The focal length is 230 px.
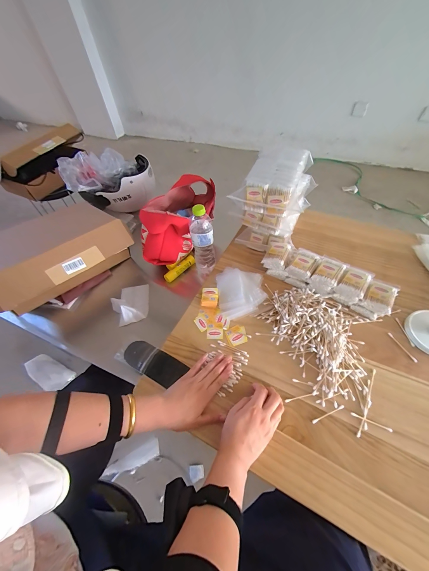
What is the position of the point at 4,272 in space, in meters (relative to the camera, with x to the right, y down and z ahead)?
(-0.484, -0.029, 0.528)

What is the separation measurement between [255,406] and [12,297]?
59.7 cm

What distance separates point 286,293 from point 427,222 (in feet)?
5.110

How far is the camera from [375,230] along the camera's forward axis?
0.736m

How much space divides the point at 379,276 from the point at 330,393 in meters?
0.378

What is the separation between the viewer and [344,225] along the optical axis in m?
0.763

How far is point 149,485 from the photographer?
808 millimetres

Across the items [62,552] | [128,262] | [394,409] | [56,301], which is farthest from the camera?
[128,262]

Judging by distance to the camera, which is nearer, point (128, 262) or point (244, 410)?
point (244, 410)

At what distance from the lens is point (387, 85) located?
163.3 cm

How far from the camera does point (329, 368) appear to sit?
0.473 meters

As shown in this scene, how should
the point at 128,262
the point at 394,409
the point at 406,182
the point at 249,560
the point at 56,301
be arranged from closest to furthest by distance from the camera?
the point at 249,560 < the point at 394,409 < the point at 56,301 < the point at 128,262 < the point at 406,182

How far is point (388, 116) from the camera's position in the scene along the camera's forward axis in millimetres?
1760

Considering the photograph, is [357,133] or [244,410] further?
[357,133]

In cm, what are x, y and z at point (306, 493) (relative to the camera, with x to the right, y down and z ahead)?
(15.2, 34.6, 38.1)

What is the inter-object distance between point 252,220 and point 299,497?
600 mm

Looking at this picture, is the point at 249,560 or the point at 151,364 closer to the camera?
the point at 249,560

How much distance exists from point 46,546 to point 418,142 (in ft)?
8.776

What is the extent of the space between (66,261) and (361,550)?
31.78 inches

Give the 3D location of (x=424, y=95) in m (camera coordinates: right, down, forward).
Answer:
(1.448, -1.307, 1.579)

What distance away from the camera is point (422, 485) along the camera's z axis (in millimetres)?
374

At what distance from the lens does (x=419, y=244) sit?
0.683 m

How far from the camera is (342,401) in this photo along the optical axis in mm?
452
